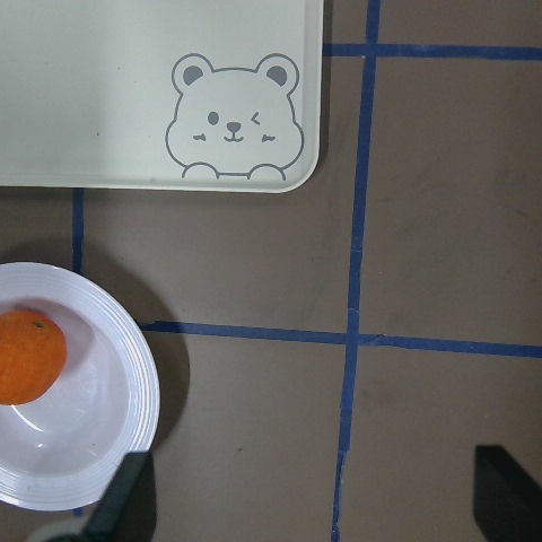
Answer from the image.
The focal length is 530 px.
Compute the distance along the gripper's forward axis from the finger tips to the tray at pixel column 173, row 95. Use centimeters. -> About 29.5 centimeters, forward only.
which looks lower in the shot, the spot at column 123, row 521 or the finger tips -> In the shot, the spot at column 123, row 521 appears lower than the finger tips.
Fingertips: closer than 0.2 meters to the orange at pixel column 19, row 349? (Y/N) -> N
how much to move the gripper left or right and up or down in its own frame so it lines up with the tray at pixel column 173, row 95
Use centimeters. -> To line the gripper up with the tray at pixel column 173, row 95 in its own frame, it should move 9.5 centimeters left and 17.1 centimeters up.
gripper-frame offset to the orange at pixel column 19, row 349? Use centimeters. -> Go 21.0 centimeters left, 3.1 centimeters down and 24.7 centimeters forward.
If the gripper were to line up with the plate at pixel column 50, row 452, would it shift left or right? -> The answer is left.
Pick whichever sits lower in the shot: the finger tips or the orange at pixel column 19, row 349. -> In the shot, the finger tips appear lower than the orange at pixel column 19, row 349.
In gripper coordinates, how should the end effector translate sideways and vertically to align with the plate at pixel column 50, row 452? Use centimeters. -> To line the gripper up with the plate at pixel column 50, row 452 in its own frame, it should move 21.4 centimeters left and 14.1 centimeters down.
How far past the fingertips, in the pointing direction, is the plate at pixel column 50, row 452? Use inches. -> About 11.9 inches.
